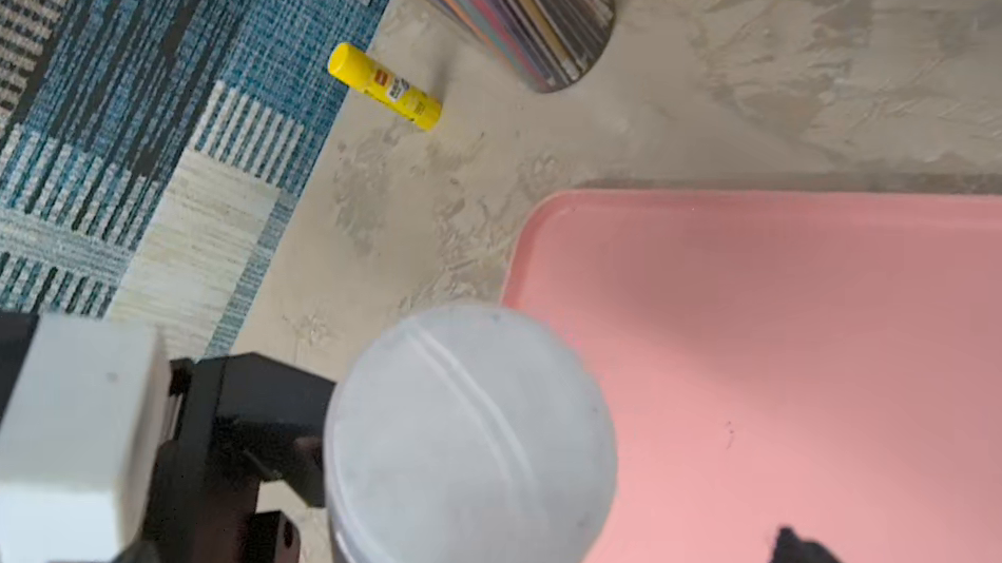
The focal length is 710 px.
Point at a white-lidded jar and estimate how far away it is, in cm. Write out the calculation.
Pixel: (471, 434)
Opposite edges: (326, 490), (615, 478)
Apparent size = √((615 - 326)² + (490 - 478)²) = 289 px
Real size ≈ 5.2 cm
Depth = focal length · real size / apparent size = 710 · 5.2 / 289 = 12.8 cm
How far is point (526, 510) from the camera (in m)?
0.12
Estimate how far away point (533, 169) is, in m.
0.49
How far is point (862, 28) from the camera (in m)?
0.35
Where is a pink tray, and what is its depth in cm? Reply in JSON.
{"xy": [921, 376], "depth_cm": 27.9}
